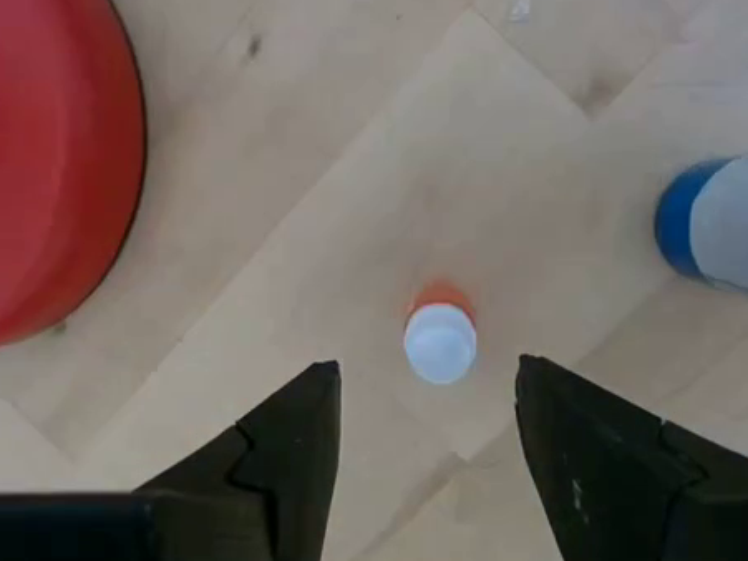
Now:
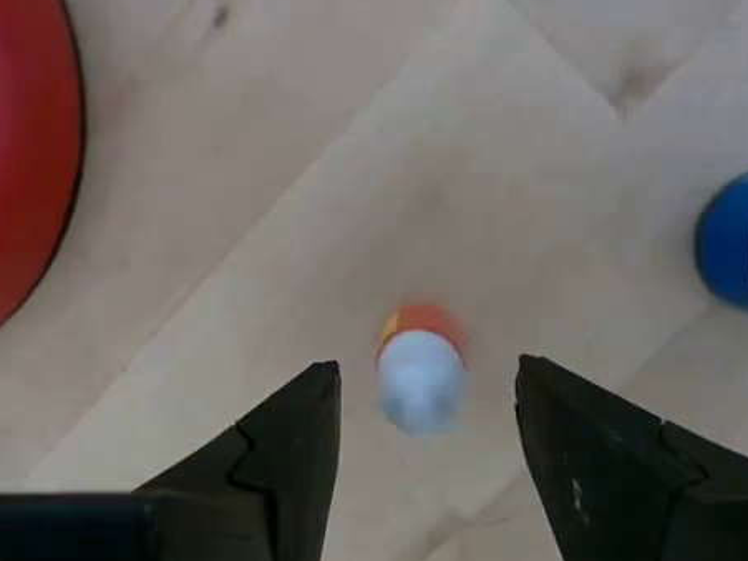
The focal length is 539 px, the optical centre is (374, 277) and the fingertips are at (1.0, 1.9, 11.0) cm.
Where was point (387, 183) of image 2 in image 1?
[397, 181]
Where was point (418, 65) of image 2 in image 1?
[419, 81]
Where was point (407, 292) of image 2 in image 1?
[418, 272]
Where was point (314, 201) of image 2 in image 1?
[336, 197]
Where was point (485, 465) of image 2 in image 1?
[484, 415]
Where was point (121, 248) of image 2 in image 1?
[178, 236]
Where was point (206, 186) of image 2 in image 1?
[246, 186]
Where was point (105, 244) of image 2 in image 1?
[164, 234]
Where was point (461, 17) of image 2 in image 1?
[453, 40]
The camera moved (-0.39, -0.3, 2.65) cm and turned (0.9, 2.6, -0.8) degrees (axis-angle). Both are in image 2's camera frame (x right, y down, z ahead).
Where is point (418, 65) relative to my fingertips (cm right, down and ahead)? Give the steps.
In image 1: (419, 81)
Lens distortion: small
Corrected for the turn = (419, 81) rotated by (-0.9, -2.6, 0.8) degrees = (397, 92)
Shift in y = 92 - 65 = 27 px
Pixels from centre = 92 - 277 = -185 px
Depth = (focal length * move down - pixels from centre * move ahead) / shift = (539 * (-0.3) - (-185) * 2.65) / 27 = (-161.7 - (-490.25)) / 27 = 328.55 / 27 = 12.2 cm
Right of the camera = (x - centre x) * depth / focal length = (418 - 374) * 12.2 / 539 = 1.0 cm
Down from the camera = (y - centre y) * depth / focal length = (65 - 277) * 12.2 / 539 = -4.8 cm
From the fingertips = (right, down, depth) - fingertips = (1.0, -4.8, 12.2) - (1.0, 1.9, 11.0) = (0.0, -6.7, 1.2) cm
Is that point where the fingertips would close? no
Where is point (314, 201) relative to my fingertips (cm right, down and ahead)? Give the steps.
In image 1: (336, 197)
Lens distortion: small
Corrected for the turn = (336, 197) rotated by (-0.9, -2.6, 0.8) degrees = (313, 205)
Shift in y = 205 - 201 = 4 px, too small to triangulate
Depth by eye ~ 12.8 cm
Right of the camera = (x - centre x) * depth / focal length = (314 - 374) * 12.8 / 539 = -1.4 cm
Down from the camera = (y - centre y) * depth / focal length = (201 - 277) * 12.8 / 539 = -1.8 cm
From the fingertips = (right, down, depth) - fingertips = (-1.4, -1.8, 12.8) - (1.0, 1.9, 11.0) = (-2.4, -3.7, 1.8) cm
Is that point where the fingertips would close? no
